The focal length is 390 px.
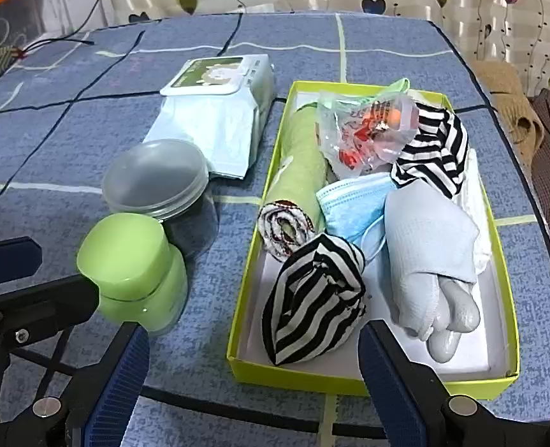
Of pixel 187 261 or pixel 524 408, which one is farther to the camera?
pixel 187 261

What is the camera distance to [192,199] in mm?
234

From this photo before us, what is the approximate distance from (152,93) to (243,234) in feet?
0.82

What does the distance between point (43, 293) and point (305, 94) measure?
1.036 feet

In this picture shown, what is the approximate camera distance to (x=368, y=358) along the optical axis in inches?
4.14

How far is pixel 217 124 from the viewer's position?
28.0cm

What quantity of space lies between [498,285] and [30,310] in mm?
236

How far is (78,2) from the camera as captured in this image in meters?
0.73

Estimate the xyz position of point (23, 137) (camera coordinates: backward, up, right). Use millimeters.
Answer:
(-402, 107, -307)

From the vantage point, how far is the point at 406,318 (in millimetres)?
191

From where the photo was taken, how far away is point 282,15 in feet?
1.99

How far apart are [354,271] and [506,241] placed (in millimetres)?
142

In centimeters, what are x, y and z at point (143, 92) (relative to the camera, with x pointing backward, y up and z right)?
(-43.1, 15.7, -15.5)

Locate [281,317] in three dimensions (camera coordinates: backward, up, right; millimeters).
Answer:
(-212, -52, 4)

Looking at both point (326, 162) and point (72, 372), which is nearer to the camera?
point (72, 372)

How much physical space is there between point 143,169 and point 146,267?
8.4 centimetres

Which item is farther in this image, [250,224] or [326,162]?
[250,224]

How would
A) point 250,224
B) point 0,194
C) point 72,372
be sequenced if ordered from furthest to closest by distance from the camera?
point 0,194 > point 250,224 > point 72,372

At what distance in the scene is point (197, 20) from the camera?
0.61m

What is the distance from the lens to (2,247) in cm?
14.2

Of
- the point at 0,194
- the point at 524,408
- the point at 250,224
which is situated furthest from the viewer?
the point at 0,194

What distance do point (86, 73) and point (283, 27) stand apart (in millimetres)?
311

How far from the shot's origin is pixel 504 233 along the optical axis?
0.859 feet
